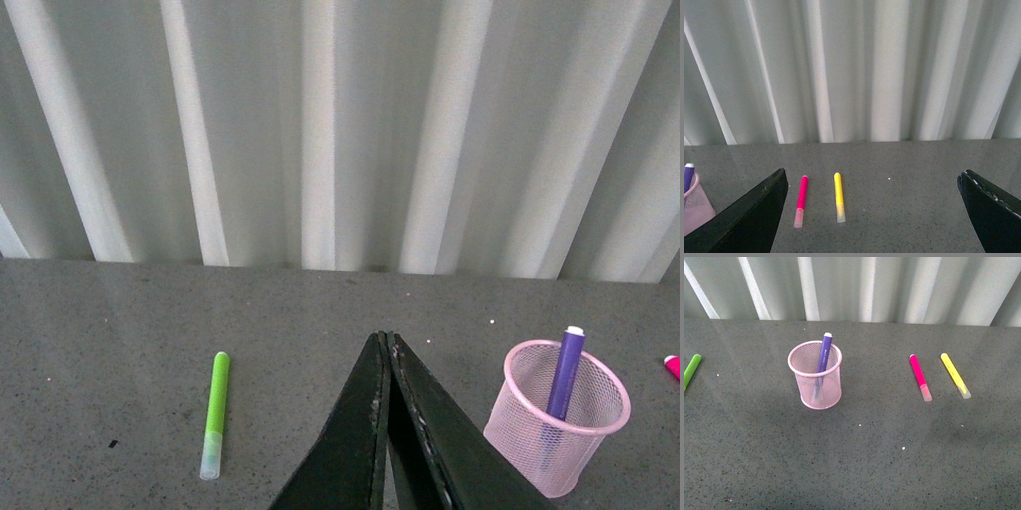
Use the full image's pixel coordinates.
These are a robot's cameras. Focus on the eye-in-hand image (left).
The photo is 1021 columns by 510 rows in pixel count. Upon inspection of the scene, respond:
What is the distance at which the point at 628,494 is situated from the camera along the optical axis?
35.5 cm

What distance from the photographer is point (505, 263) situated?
65.2 cm

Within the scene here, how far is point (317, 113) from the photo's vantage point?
0.50 metres

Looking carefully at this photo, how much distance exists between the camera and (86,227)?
58.5 cm

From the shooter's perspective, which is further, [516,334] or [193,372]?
[516,334]

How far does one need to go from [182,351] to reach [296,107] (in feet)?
1.05

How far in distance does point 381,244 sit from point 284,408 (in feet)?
1.02

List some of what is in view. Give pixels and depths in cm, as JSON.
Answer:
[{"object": "pink cup", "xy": [516, 426], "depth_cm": 32.9}, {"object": "purple pen", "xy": [563, 374], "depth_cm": 34.3}, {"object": "green marker", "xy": [215, 412], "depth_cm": 38.9}]

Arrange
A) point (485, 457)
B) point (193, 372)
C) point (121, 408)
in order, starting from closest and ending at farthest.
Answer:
point (485, 457) → point (121, 408) → point (193, 372)

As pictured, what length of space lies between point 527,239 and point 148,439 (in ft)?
1.75

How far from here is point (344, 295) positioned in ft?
1.87

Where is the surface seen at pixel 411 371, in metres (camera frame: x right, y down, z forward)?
(0.014, 0.021, 0.082)

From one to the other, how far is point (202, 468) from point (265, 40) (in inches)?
17.59

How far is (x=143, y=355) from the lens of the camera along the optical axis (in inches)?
18.13

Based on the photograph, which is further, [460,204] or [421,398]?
[460,204]

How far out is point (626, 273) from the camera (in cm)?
62.9

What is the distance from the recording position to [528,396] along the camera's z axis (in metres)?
0.39

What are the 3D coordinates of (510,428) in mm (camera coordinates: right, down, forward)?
(136, 134, 336)
